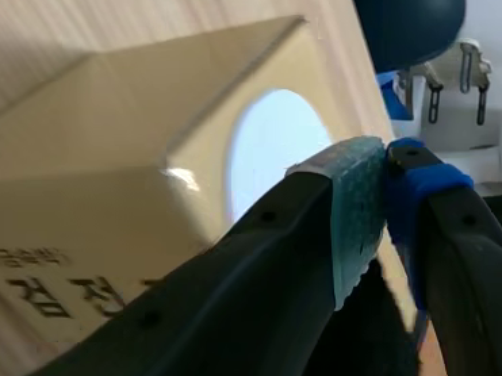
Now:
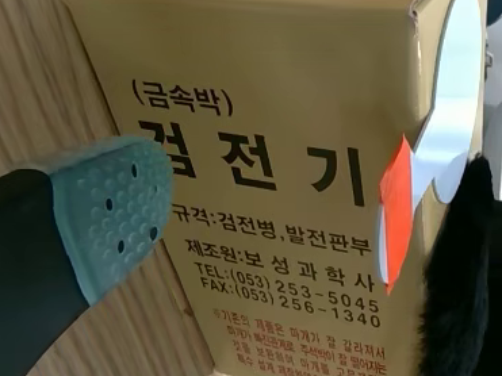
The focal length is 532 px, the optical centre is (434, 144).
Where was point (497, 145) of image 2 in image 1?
out of view
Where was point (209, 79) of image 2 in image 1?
[39, 239]
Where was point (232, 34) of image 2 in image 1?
[36, 203]
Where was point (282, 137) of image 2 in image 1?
[116, 275]
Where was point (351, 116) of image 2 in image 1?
[157, 250]
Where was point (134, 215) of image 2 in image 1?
on the gripper
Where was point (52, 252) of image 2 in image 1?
on the gripper
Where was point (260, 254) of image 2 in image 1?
hidden
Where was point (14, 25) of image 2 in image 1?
out of view
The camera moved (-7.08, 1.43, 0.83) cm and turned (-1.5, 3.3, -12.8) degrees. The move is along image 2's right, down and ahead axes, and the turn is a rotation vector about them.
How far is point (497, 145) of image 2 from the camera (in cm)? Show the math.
Same point in image 1: out of view, so can't triangulate
Estimated depth: about 233.0 cm
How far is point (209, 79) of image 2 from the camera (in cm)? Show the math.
Same point in image 1: (39, 239)
Lens distortion: too large to triangulate
Estimated depth: about 14.3 cm
